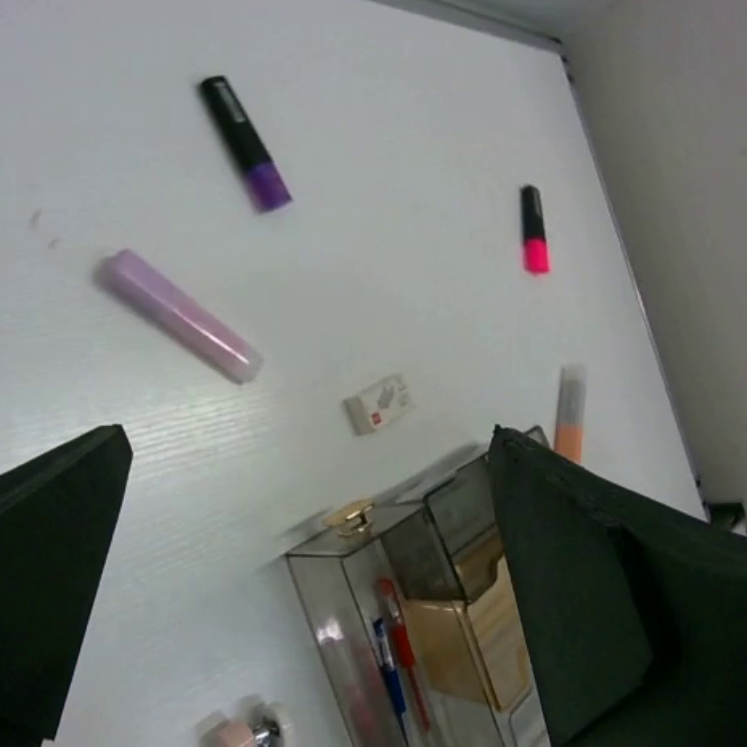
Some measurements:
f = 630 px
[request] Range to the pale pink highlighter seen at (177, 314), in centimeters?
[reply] 39.7 cm
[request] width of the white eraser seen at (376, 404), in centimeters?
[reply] 3.3 cm
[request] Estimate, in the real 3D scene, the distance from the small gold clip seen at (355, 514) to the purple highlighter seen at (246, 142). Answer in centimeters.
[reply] 27.8 cm
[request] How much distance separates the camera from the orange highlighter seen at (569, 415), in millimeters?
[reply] 662 mm
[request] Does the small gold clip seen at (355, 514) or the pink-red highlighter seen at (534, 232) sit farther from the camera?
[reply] the pink-red highlighter
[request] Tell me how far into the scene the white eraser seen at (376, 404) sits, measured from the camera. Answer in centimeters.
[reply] 48.4 cm
